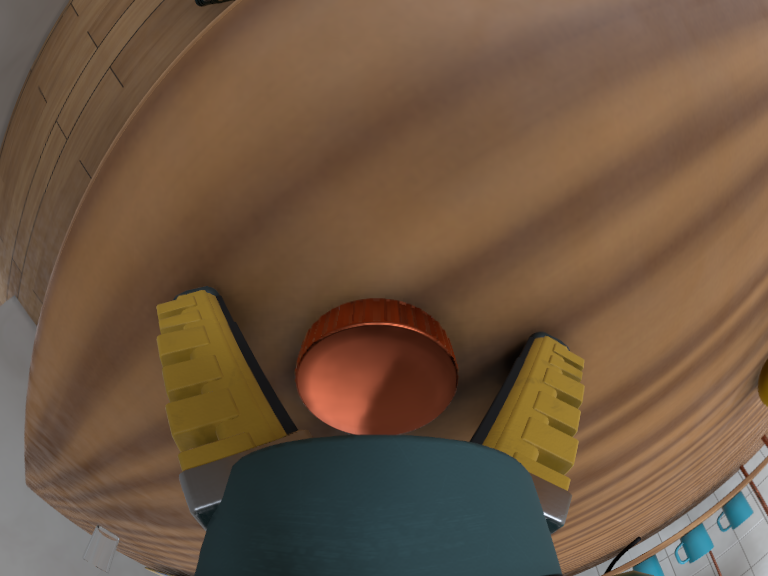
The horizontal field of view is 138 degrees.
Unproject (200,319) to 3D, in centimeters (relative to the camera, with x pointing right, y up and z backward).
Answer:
(-5.4, -0.9, -8.3)

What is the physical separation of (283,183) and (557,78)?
9.1 centimetres

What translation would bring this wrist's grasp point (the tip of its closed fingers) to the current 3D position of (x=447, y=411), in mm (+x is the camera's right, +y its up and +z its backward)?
(32, -35, -19)

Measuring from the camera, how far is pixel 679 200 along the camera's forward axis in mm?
89

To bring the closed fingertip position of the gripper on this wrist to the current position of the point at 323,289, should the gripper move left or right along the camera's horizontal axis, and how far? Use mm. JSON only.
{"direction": "left", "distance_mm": 17}

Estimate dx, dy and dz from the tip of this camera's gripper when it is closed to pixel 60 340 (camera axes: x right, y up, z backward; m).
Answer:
(-0.187, -0.009, -0.001)

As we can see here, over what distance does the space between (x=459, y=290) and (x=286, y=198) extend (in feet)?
0.209

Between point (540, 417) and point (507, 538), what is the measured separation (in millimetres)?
48

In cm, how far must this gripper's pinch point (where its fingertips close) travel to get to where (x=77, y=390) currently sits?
21.1

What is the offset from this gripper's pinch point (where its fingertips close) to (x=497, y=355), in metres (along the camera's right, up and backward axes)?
(0.048, -0.006, -0.005)

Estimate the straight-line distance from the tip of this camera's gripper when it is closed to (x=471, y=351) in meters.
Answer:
0.037

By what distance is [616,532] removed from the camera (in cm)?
36.0

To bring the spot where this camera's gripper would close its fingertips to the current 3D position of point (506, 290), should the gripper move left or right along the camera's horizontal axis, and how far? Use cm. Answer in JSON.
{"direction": "right", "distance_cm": 4.6}

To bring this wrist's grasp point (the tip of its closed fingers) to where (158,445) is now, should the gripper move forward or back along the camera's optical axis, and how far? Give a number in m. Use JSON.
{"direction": "forward", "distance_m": 0.040}

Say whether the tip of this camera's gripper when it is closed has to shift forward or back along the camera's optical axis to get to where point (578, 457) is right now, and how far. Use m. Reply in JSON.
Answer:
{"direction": "forward", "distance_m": 0.054}

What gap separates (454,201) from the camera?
9.2 cm

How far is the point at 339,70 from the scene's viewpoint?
0.073m

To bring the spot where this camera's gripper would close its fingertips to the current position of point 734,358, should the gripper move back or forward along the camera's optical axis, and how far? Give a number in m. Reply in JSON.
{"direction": "forward", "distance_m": 0.027}

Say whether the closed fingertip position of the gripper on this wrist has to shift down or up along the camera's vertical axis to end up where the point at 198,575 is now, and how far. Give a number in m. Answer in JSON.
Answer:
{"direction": "down", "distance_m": 0.022}

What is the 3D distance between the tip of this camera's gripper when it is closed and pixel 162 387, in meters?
0.114
